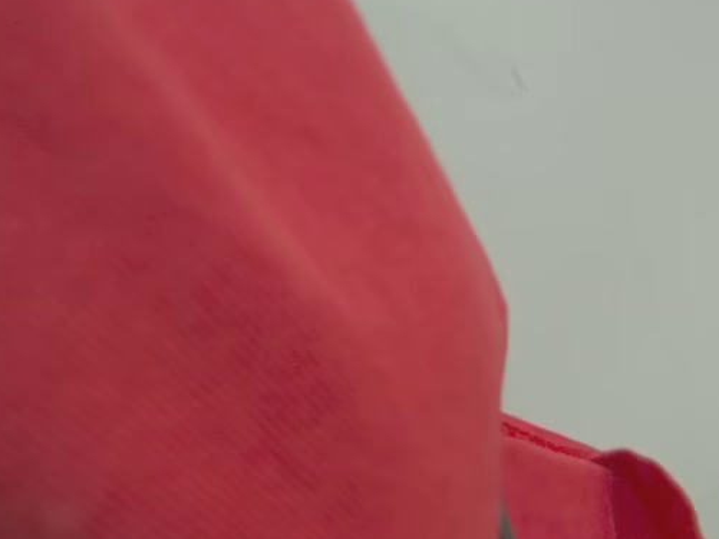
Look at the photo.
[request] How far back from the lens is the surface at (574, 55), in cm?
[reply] roughly 49.6 cm
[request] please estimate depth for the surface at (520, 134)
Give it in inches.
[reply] roughly 19.7 in
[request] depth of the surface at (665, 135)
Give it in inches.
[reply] roughly 20.9 in
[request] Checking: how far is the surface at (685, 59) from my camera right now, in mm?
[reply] roughly 515 mm
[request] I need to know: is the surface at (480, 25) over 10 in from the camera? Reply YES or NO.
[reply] YES
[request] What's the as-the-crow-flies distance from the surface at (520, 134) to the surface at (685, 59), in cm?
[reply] roughly 13.5 cm
